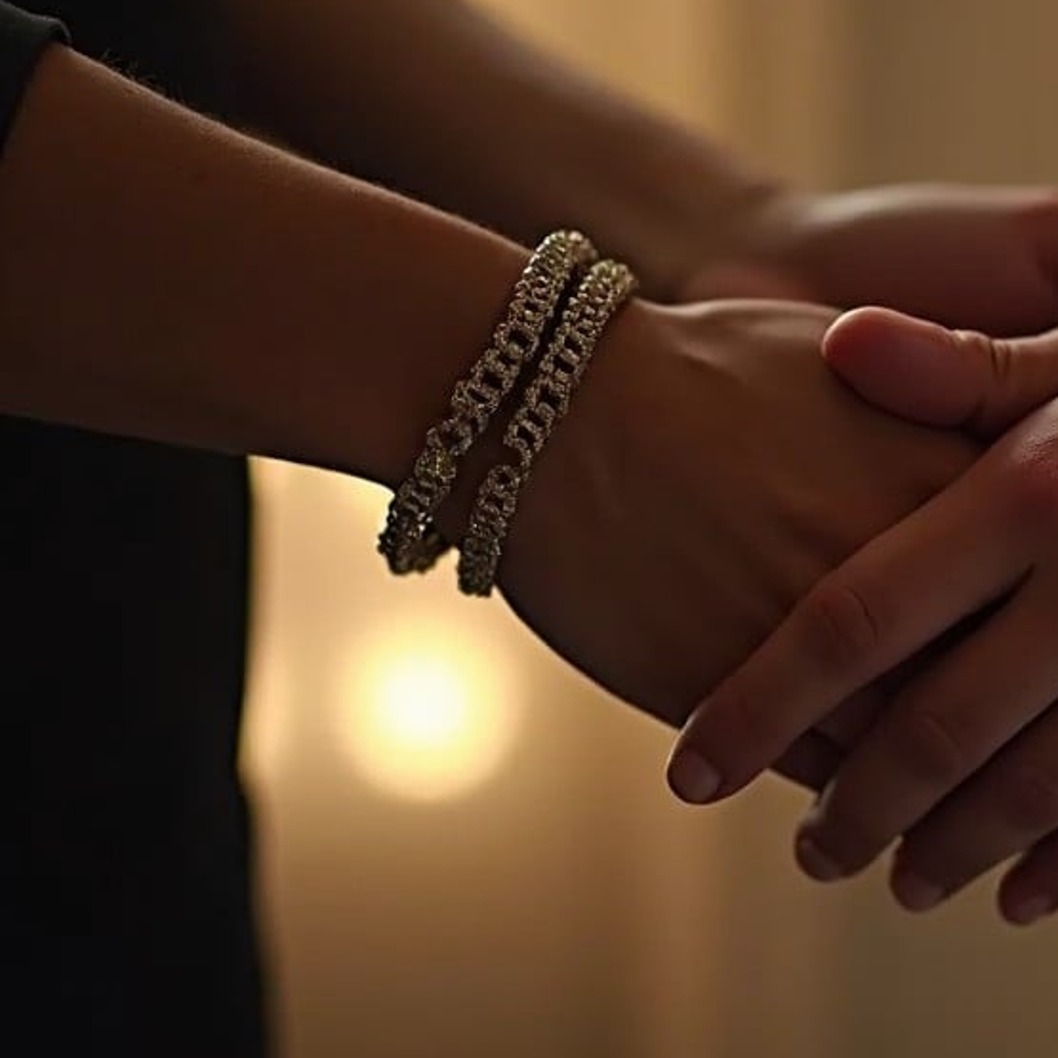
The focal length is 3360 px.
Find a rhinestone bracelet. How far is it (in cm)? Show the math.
Position in the image: (477, 403)
Opposite edges: (391, 567), (574, 229)
Span in the image = √((574 - 391)² + (567 - 229)²) = 384 px
True span ≈ 7.1 cm
Depth = focal length · true span / span in the image = 3360 · 7.1 / 384 = 62.1 cm
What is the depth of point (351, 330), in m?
0.60
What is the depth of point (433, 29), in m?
0.76
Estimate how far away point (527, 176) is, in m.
0.76
